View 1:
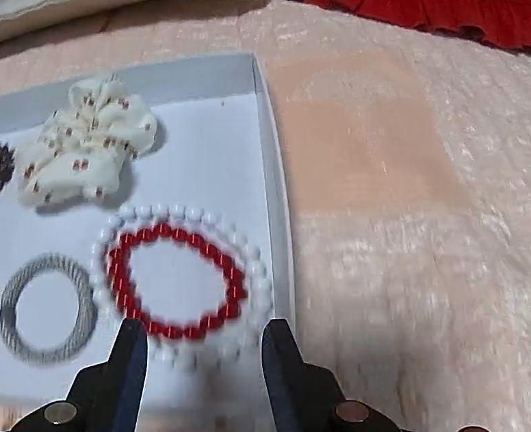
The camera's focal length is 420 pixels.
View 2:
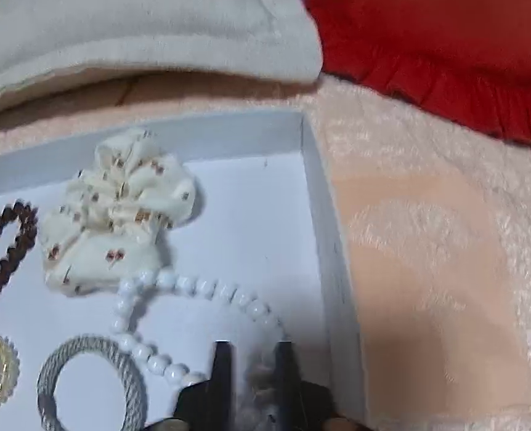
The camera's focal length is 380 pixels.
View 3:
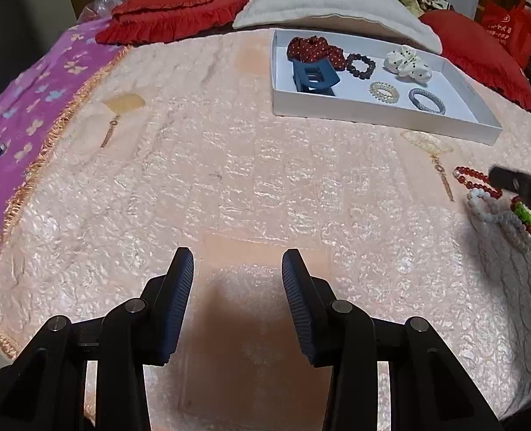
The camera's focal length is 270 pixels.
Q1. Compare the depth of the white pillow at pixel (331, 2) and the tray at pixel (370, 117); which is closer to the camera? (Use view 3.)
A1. The tray.

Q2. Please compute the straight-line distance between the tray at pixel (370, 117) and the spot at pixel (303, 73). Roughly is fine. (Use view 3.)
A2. 0.10 m.

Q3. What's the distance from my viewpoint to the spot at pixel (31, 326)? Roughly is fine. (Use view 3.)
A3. 0.14 m.

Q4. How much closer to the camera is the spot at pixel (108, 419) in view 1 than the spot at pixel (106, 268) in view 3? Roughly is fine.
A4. 0.11 m.

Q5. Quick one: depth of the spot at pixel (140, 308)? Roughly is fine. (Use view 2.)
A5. 0.17 m.

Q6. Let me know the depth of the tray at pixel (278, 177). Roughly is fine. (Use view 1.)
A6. 0.21 m.

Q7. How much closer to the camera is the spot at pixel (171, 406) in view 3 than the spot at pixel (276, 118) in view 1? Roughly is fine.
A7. 0.12 m.

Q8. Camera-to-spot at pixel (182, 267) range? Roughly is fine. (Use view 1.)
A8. 0.20 m.

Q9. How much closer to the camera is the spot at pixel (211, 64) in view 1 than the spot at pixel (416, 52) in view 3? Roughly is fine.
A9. 0.08 m.

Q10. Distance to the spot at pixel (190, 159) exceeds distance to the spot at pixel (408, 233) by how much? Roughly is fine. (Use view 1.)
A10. 0.04 m.

